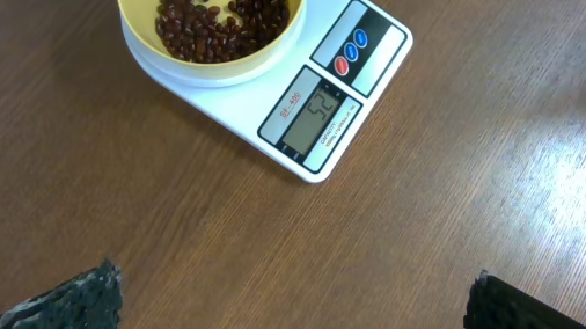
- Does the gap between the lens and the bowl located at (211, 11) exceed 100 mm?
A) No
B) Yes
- B)
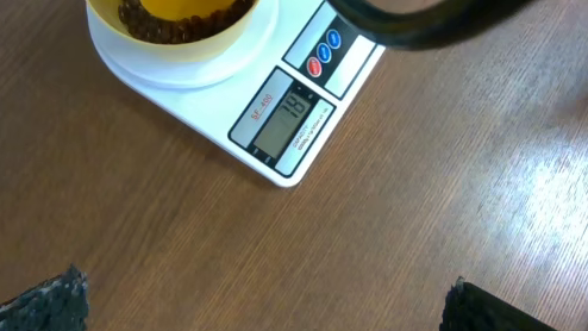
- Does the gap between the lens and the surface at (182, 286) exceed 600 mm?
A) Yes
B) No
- B)
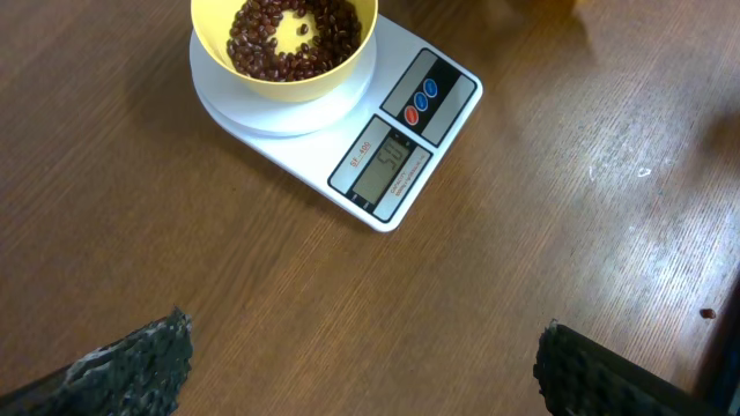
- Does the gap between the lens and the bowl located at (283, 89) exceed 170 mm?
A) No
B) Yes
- B)
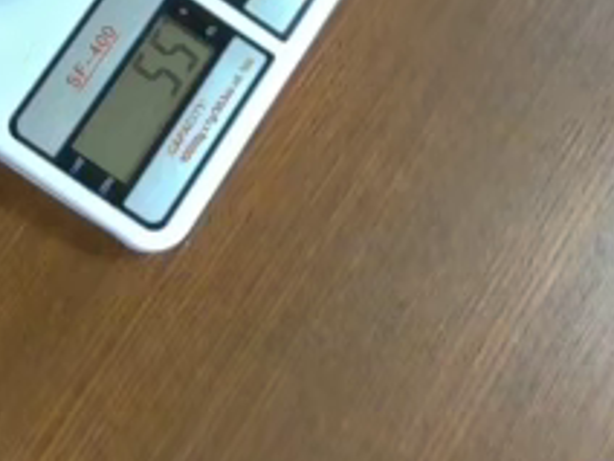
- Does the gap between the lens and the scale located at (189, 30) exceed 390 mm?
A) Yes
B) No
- B)
